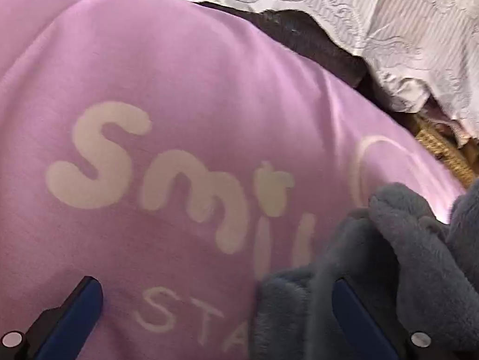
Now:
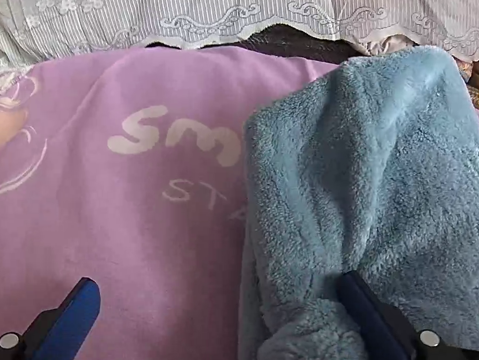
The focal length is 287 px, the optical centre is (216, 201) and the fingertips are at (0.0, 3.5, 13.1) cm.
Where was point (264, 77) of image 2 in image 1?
[277, 84]
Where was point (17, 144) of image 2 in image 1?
out of view
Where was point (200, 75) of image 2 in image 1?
[200, 54]
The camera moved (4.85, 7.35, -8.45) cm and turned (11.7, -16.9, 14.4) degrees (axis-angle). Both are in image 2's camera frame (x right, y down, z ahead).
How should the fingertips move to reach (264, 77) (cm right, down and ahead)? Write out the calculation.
In image 1: (277, 84)
Lens distortion: large, but it has little effect on this depth
Corrected for the turn = (277, 84) rotated by (-11.7, 16.9, -14.4) degrees = (340, 118)
Shift in x = 340 - 264 = 76 px
Pixels from centre = 340 - 216 = 124 px
Depth = (focal length * move right - pixels from centre * move ahead) / shift = (287 * 4.85 - 124 * (-8.45)) / 76 = (1391.95 - (-1047.8)) / 76 = 2439.75 / 76 = 32.1 cm
Right of the camera: about 5.7 cm
Down from the camera: about -14.9 cm
Offset = (right, down, depth) - fingertips = (5.7, -14.9, 32.1) - (0.0, 3.5, 13.1) = (5.7, -18.4, 19.0) cm
Between the fingers? no
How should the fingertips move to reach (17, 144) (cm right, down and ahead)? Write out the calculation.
In image 1: out of view, so can't triangulate
Depth: about 24.5 cm
Right of the camera: about -21.0 cm
Down from the camera: about -6.0 cm
Offset = (right, down, depth) - fingertips = (-21.0, -6.0, 24.5) - (0.0, 3.5, 13.1) = (-21.0, -9.5, 11.4) cm
Between the fingers? no
